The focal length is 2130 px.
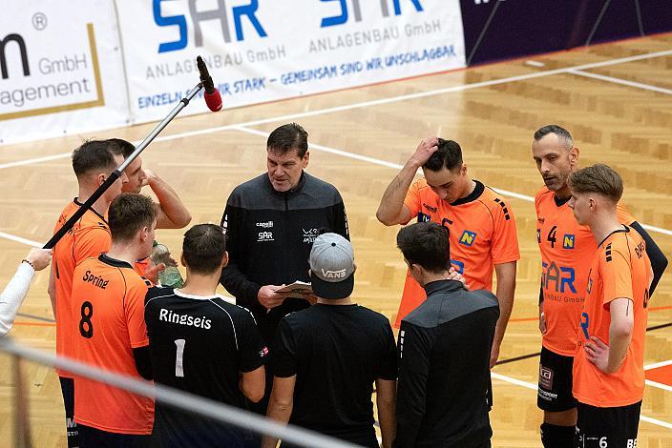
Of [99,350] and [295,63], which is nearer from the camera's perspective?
[99,350]

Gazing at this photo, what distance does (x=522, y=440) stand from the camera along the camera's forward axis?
1397 centimetres

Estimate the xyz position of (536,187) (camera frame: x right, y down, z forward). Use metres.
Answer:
(2.17, -0.40, 23.02)

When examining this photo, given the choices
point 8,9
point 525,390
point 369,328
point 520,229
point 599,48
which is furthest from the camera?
point 599,48

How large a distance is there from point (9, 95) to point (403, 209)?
1356 centimetres

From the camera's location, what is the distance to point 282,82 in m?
28.9

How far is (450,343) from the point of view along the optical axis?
30.9ft

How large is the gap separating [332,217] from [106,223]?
152cm

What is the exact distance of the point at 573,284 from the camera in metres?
11.9

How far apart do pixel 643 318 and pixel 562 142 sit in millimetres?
1640

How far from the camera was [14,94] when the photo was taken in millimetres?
25484

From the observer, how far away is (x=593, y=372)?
1068cm

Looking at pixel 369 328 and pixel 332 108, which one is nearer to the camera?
pixel 369 328

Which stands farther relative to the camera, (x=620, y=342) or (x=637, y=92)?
(x=637, y=92)

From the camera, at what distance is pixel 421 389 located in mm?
9406

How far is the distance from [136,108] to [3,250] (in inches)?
287

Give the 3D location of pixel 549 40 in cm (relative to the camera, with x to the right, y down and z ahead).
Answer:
(329, -284, 3281)

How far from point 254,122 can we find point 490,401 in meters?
15.7

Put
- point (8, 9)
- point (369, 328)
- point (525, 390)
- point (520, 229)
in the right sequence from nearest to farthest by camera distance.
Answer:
point (369, 328)
point (525, 390)
point (520, 229)
point (8, 9)

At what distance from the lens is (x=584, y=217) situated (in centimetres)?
1063

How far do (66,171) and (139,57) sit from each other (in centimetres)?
323

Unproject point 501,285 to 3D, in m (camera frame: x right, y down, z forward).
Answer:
(0.94, 0.35, 12.12)

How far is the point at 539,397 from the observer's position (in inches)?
501
